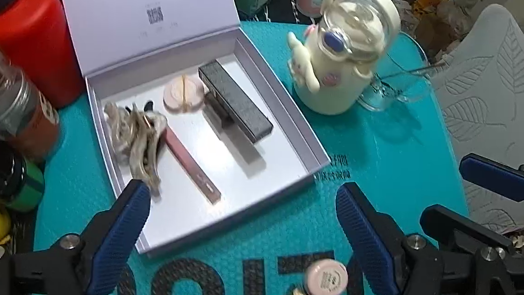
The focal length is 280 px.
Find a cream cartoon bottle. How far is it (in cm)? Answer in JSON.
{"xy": [343, 54], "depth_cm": 27.9}
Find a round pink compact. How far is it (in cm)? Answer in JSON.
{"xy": [184, 95], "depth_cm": 36.4}
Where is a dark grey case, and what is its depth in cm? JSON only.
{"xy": [235, 102], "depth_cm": 31.6}
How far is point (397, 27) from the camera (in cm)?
24.3
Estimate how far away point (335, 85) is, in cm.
31.6
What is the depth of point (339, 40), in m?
0.27
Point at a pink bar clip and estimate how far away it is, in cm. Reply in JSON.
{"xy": [191, 164], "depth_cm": 31.8}
